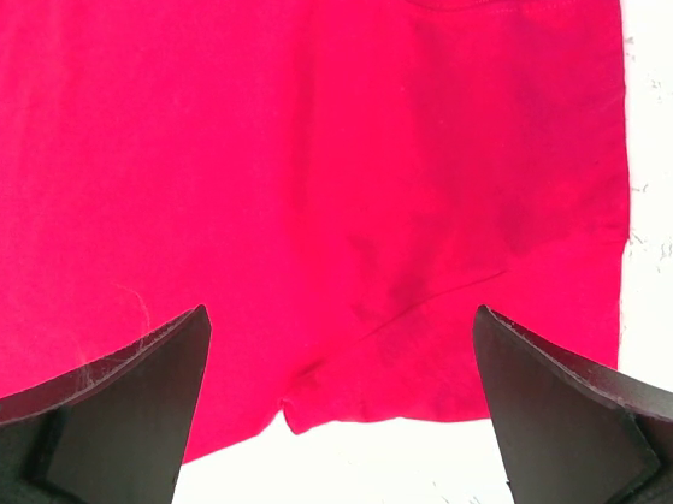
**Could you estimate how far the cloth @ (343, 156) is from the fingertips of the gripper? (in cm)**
14.6 cm

